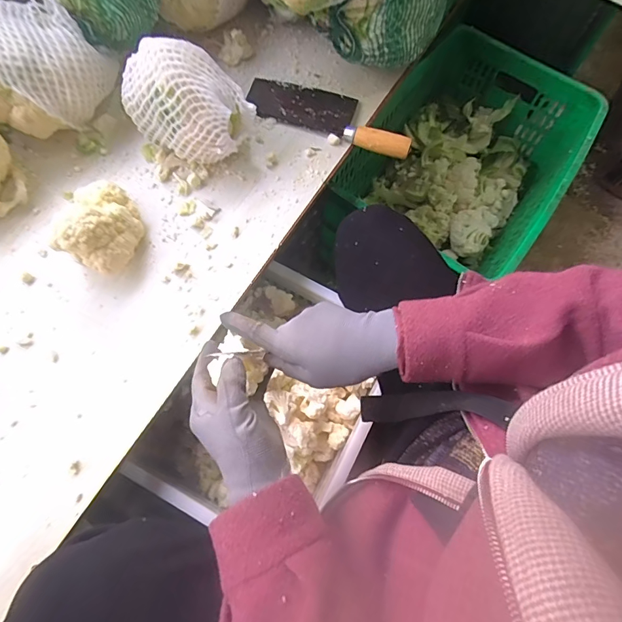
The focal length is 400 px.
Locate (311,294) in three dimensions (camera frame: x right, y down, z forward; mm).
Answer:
(2, -26, 623)

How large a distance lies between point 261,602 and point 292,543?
4.3 cm

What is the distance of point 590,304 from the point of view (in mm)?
319

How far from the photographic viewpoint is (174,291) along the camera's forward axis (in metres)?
0.52

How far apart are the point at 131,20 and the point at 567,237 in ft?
3.47

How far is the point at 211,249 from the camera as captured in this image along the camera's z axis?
545mm

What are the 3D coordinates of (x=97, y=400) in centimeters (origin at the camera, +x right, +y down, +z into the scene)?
(-24.7, 10.3, 46.7)

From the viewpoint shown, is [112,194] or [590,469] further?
[112,194]

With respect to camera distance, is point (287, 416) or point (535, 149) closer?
point (287, 416)

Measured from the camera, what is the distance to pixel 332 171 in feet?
2.01

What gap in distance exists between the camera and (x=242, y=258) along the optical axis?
54.6 cm

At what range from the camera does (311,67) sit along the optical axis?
0.68m

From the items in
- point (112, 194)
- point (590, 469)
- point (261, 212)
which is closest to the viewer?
point (590, 469)

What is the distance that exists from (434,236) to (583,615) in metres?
0.86

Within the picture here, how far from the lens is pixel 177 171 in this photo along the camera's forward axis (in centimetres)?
58.7

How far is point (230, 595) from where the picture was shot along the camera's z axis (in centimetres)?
30.3

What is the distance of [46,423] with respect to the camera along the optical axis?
0.45 metres

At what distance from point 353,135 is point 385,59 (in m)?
0.12

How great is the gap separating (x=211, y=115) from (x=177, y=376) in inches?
12.98

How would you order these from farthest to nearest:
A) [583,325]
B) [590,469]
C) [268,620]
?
[583,325] > [268,620] > [590,469]

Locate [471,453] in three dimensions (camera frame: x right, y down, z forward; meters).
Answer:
(0.134, 0.119, 0.336)

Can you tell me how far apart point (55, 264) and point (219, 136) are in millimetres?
267

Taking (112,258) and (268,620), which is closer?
(268,620)
